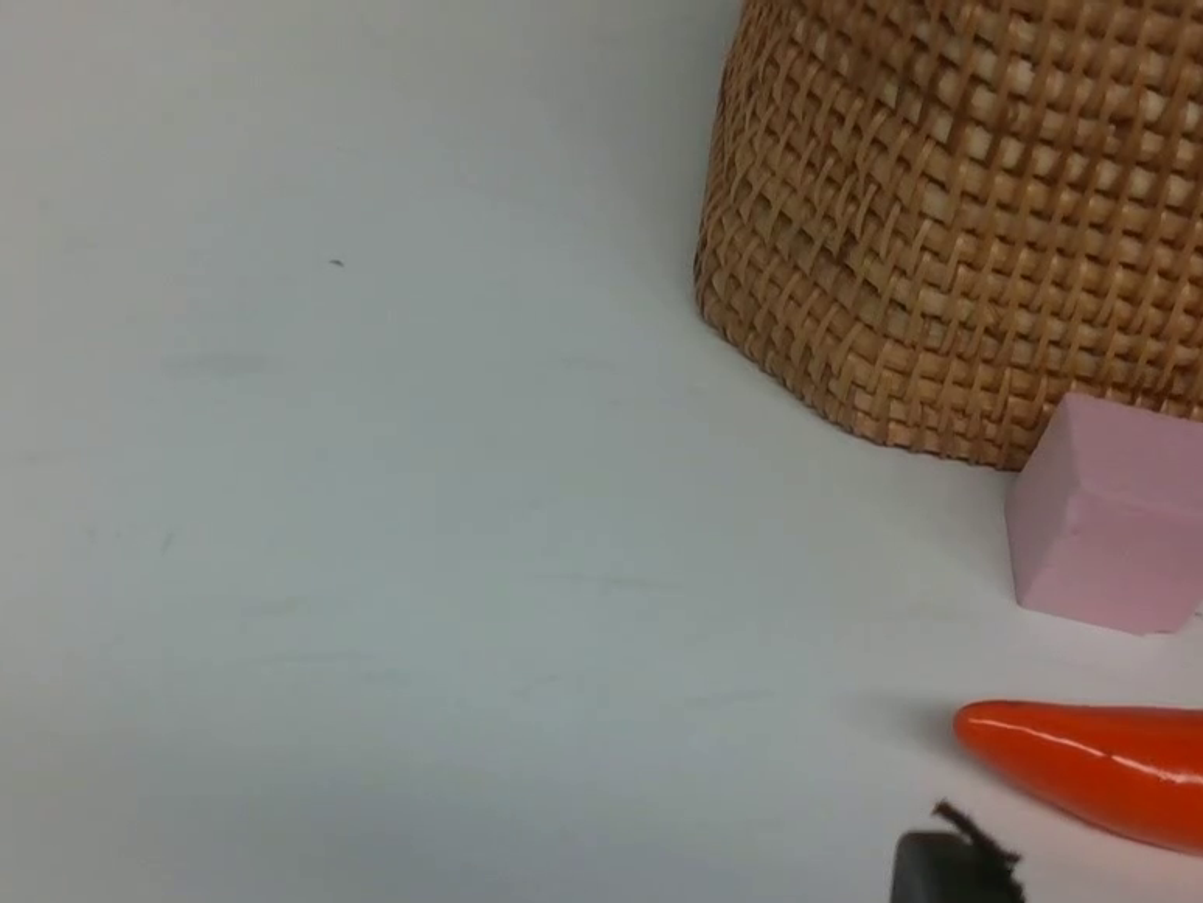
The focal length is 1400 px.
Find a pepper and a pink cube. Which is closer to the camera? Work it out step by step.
Pepper: pixel (1185, 779), depth ≈ 25.3 cm
Pink cube: pixel (1122, 499), depth ≈ 28.5 cm
Depths: 25.3 < 28.5
Closer: pepper
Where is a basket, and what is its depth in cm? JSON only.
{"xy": [1185, 207], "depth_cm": 28.7}
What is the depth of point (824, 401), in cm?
33.9
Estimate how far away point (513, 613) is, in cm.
27.6
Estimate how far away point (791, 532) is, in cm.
31.1
